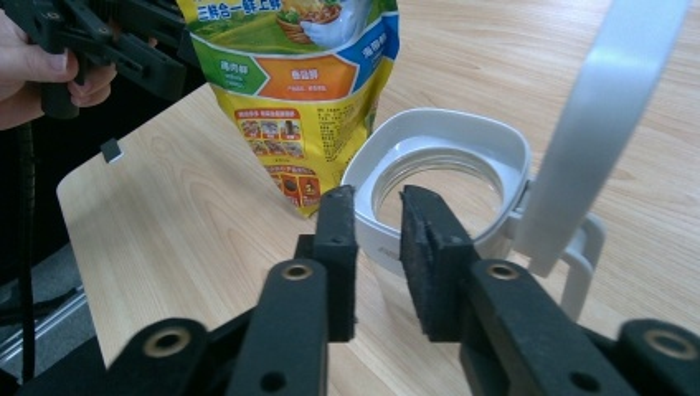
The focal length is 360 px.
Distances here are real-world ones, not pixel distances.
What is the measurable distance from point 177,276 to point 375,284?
0.542 feet

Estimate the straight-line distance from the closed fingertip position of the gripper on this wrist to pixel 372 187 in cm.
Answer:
7.2

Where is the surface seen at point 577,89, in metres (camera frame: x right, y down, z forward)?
(0.042, -0.020, 0.065)

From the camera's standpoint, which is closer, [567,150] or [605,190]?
[567,150]

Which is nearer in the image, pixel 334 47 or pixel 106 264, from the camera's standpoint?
pixel 334 47

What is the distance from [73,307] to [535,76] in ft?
4.636

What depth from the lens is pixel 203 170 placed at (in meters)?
0.370

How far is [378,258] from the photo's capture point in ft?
0.555

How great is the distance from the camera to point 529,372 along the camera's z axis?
0.160 ft

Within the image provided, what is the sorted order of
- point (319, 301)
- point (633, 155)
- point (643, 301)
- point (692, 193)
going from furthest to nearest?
1. point (633, 155)
2. point (692, 193)
3. point (643, 301)
4. point (319, 301)

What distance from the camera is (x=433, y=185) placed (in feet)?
0.921

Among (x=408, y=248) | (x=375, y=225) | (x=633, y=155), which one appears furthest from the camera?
(x=633, y=155)

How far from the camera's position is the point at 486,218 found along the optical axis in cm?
25.1

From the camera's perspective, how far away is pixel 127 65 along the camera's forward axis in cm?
19.9

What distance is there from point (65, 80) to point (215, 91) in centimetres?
9.1

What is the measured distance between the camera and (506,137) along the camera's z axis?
0.158 m

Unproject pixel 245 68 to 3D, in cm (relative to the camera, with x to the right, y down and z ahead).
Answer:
(-6.6, -8.2, 22.8)

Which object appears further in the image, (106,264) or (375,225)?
(106,264)

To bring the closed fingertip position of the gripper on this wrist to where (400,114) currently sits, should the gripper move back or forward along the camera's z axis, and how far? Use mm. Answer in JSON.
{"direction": "forward", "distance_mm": 70}

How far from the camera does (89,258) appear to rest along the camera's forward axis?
334 millimetres

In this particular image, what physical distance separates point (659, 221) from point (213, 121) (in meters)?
0.421

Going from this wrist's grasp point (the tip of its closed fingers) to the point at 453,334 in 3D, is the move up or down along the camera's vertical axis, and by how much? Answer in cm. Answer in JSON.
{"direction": "down", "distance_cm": 2.5}

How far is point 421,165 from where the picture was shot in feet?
0.651

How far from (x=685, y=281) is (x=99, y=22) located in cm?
35.9

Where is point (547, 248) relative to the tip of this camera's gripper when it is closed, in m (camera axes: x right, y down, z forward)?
(0.039, 0.006, -0.027)

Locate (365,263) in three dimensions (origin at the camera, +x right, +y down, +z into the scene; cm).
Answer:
(1.2, 4.6, 25.3)

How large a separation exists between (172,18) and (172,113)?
22.1cm
